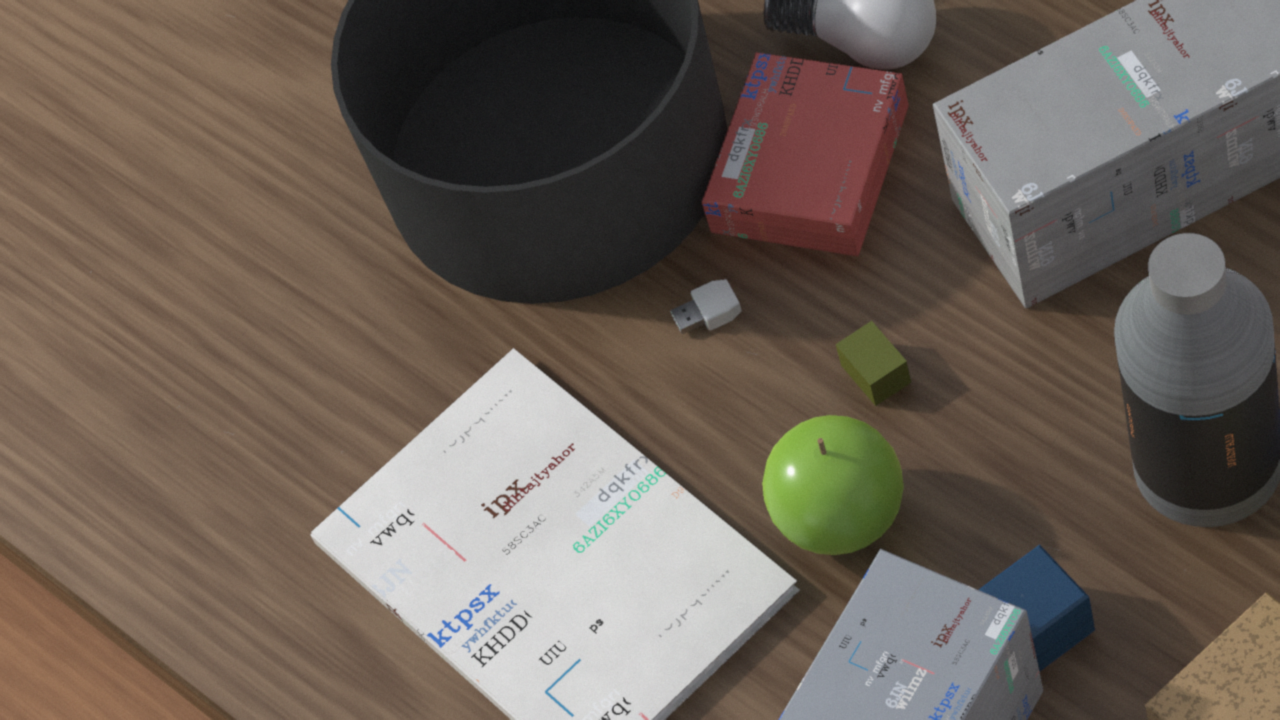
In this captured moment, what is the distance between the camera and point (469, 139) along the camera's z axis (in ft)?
5.594

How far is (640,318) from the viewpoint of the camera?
163.7 centimetres

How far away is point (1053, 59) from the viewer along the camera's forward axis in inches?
62.03

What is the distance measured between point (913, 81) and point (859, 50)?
36 mm

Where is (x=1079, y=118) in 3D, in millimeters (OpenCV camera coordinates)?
(191, -105, 1556)

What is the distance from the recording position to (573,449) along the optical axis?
1596mm

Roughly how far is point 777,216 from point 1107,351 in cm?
16.2

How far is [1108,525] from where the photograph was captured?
1.535 m

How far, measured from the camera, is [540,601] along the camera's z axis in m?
1.558

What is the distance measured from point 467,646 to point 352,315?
7.67 inches

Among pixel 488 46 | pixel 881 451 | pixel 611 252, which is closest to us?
pixel 881 451

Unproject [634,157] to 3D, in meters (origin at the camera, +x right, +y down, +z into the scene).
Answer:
(-0.002, -0.090, 1.583)

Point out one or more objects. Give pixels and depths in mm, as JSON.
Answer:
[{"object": "bottle", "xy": [1199, 386], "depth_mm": 1434}, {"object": "USB stick", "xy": [707, 307], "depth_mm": 1622}]

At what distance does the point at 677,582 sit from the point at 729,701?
59mm

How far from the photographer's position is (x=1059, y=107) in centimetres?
156.1

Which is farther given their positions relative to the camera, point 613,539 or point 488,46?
point 488,46

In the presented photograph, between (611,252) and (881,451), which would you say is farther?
(611,252)

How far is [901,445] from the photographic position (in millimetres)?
1576
